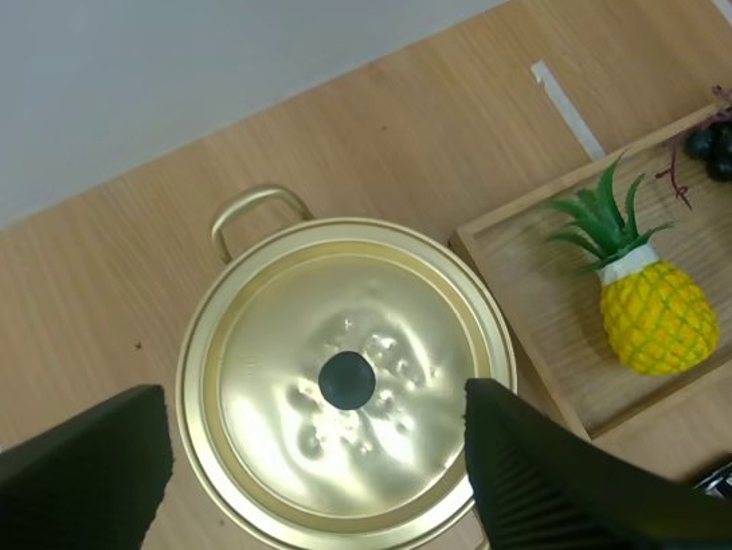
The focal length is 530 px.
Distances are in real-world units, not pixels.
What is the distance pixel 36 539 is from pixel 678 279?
316 mm

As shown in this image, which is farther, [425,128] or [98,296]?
[425,128]

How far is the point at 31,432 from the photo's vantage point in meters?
0.322

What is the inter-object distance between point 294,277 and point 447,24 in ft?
0.822

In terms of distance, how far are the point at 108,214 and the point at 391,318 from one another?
0.218 m

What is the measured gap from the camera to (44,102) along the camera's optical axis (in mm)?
284

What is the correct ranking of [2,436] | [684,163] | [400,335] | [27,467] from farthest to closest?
[684,163]
[2,436]
[400,335]
[27,467]

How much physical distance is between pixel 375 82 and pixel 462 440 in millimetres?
263

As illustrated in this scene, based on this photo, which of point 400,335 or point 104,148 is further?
point 104,148

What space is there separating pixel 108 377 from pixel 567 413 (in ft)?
0.942

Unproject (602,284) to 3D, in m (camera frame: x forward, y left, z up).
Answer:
(0.317, -0.145, -0.006)

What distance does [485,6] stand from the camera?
15.90 inches

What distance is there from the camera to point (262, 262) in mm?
276

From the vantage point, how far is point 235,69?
33.2 cm

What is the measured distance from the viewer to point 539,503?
77 millimetres

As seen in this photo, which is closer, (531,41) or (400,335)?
(400,335)

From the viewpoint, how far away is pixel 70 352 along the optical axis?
33.6cm

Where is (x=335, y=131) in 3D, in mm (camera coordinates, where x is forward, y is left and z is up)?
(379, 22, 103)

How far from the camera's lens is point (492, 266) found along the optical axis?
348 millimetres

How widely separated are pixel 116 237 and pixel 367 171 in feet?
0.581

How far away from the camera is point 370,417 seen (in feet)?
0.840

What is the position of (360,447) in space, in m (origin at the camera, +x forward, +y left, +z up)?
(0.254, 0.003, -0.085)

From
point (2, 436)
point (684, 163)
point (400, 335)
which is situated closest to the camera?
point (400, 335)
